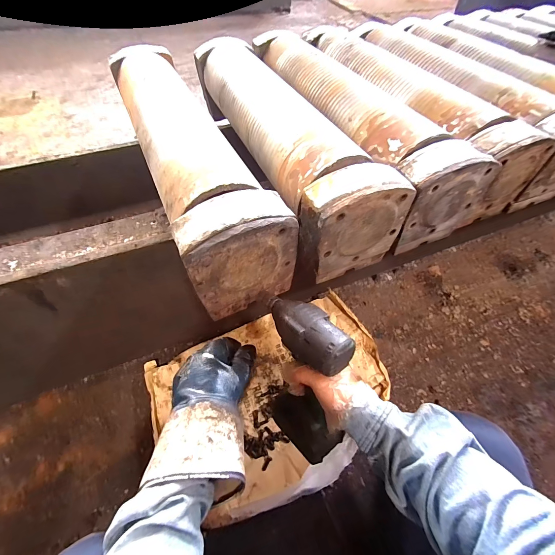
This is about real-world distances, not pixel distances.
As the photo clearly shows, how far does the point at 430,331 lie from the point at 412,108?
0.660 metres

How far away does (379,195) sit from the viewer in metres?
0.400

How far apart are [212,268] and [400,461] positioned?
31.3cm

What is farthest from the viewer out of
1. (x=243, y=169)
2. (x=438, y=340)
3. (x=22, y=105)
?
(x=22, y=105)

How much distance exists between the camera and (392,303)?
985 mm

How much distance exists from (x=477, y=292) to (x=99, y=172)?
49.91 inches

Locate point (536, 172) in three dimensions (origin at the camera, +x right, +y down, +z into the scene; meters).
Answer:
(0.502, -0.204, 0.556)

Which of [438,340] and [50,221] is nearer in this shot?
[50,221]

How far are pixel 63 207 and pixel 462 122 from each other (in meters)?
0.959

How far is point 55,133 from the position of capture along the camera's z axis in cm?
162.6

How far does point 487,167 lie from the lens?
464mm

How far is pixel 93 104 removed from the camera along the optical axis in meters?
1.871

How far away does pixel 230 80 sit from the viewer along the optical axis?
27.05 inches

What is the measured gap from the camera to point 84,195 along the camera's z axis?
2.518 feet

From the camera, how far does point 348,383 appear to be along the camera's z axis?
370mm

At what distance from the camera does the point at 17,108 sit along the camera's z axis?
184.9 centimetres

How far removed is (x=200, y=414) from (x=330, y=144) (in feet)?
1.391

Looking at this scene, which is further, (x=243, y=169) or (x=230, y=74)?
(x=230, y=74)

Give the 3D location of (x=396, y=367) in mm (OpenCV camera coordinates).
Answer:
(352, 268, 848)

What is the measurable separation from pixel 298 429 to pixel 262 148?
19.61 inches

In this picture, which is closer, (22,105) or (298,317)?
(298,317)

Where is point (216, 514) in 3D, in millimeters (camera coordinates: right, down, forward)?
(-128, 494, 596)

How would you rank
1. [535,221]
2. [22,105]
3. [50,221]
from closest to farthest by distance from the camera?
1. [50,221]
2. [535,221]
3. [22,105]
